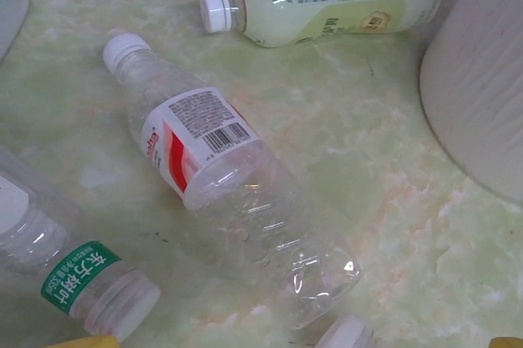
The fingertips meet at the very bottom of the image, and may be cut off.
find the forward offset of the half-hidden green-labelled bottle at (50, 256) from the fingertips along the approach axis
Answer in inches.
About 3.5in.
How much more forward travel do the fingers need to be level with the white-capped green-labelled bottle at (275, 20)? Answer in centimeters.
About 25.8cm.
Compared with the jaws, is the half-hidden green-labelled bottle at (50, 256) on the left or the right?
Left.
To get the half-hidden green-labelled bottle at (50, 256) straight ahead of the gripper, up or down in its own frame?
Down.
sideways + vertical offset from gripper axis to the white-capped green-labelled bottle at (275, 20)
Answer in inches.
0.9in left and 2.7in up.
